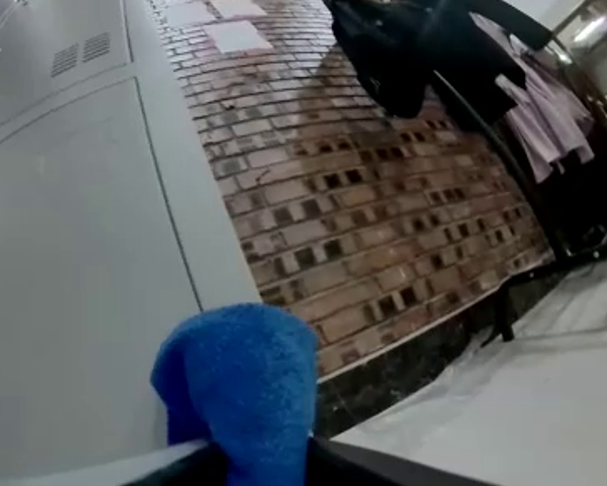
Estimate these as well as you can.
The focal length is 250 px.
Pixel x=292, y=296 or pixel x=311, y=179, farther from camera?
pixel x=311, y=179
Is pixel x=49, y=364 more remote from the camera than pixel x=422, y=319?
no
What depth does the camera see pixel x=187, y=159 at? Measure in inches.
5.8
